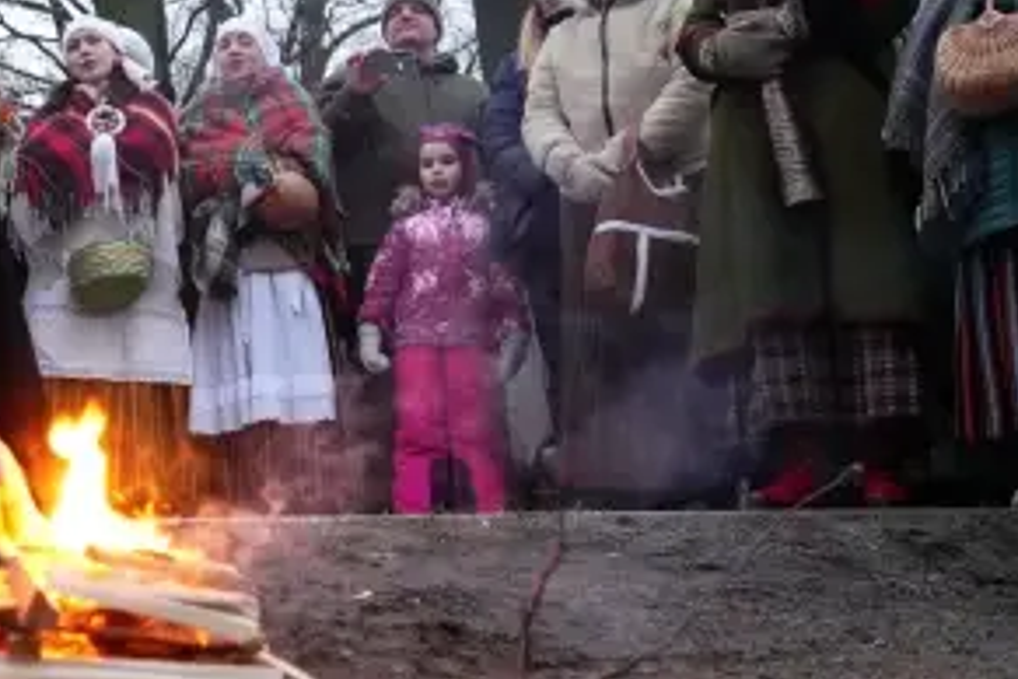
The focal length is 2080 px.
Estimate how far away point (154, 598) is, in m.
2.926
